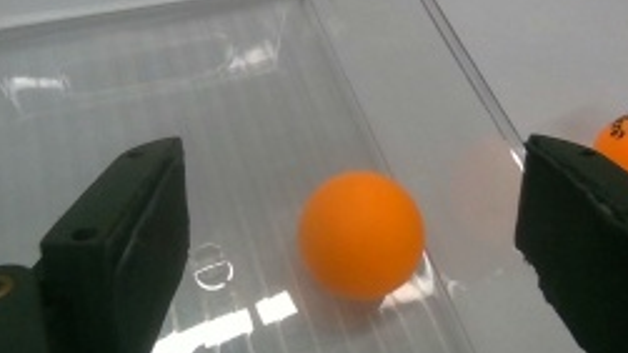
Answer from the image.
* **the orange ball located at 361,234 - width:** 1.5 inches
